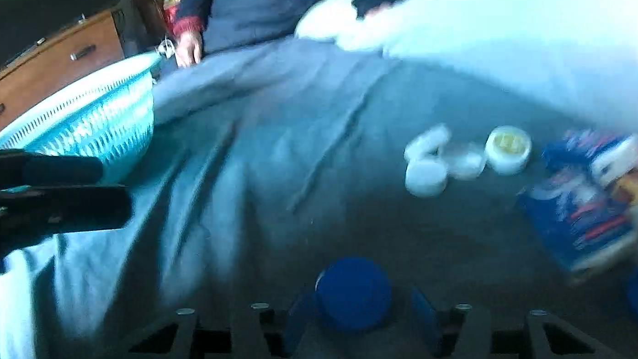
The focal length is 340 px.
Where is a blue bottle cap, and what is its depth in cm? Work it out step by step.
Location: (344, 302)
Endpoints: (353, 257), (353, 331)
Apparent size = 331 - 257 = 74 px
Physical size ≈ 3.3 cm
Distance = focal length * physical size / apparent size = 340 * 3.3 / 74 = 15.2 cm
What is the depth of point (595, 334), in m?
0.147
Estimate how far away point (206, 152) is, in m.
0.345
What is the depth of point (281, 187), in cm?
27.8
